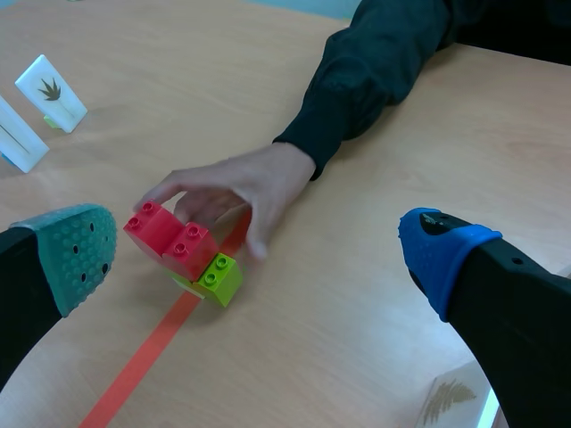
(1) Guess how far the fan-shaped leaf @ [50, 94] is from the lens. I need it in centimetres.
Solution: 45.6
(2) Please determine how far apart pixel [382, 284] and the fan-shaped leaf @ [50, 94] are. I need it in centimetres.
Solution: 48.0
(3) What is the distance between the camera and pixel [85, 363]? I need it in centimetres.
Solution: 31.6
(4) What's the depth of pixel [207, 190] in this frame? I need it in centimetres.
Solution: 33.1
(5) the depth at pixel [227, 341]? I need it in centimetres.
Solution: 31.8
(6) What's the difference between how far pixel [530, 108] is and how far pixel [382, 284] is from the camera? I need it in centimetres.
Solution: 11.3
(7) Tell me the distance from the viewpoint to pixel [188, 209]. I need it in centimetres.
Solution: 33.4
